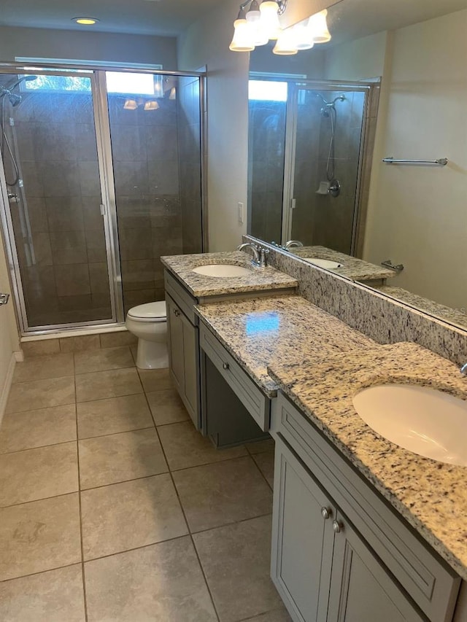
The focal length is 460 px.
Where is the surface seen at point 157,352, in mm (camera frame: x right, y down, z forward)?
(-553, 302, 3344)

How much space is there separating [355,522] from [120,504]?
136 centimetres

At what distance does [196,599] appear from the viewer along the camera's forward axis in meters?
1.63

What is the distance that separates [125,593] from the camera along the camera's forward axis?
1.65 meters

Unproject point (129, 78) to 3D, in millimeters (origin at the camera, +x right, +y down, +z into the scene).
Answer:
(-821, -1838, 3641)

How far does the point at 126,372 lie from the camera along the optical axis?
129 inches

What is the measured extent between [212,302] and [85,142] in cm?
239

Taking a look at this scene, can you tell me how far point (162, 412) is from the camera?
279 cm

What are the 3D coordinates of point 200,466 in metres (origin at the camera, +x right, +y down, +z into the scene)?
(-0.17, 0.78, 2.31)

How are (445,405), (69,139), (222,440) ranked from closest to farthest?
(445,405)
(222,440)
(69,139)

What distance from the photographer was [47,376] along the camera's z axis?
127 inches

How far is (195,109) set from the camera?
11.7 ft

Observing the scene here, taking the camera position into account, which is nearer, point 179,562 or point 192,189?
point 179,562

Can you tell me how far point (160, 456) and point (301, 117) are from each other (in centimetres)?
183

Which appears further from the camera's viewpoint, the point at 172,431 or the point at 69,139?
the point at 69,139

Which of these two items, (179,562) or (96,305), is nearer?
(179,562)

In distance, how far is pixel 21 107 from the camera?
11.9ft

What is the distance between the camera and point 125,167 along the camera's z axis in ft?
12.8

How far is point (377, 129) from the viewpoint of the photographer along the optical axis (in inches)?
63.6

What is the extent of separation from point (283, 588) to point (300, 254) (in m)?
1.45

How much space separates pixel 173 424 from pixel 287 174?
1.53m

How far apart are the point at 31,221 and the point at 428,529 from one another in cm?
381

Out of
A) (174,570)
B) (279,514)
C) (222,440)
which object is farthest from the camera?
(222,440)
